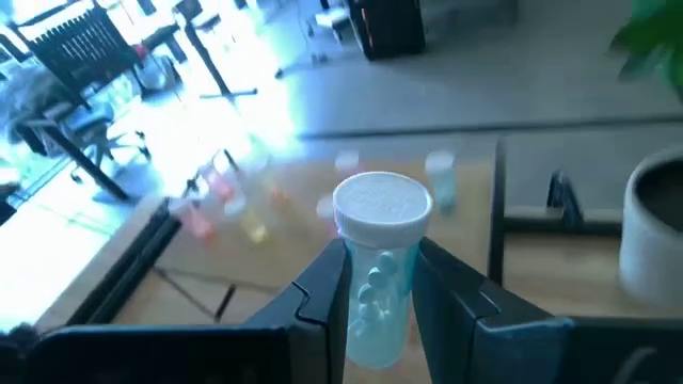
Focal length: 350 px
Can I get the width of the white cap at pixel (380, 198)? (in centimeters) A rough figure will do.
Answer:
3 centimetres
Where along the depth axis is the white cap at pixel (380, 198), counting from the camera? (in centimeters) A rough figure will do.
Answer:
10 centimetres
